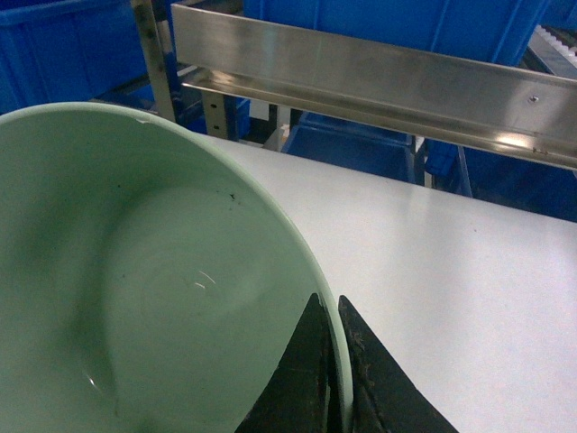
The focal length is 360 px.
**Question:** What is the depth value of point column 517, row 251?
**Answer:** 464 millimetres

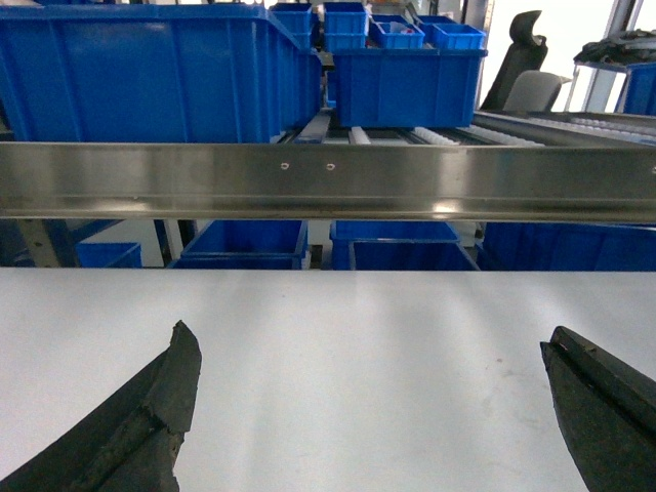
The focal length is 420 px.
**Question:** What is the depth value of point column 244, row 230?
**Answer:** 1586 millimetres

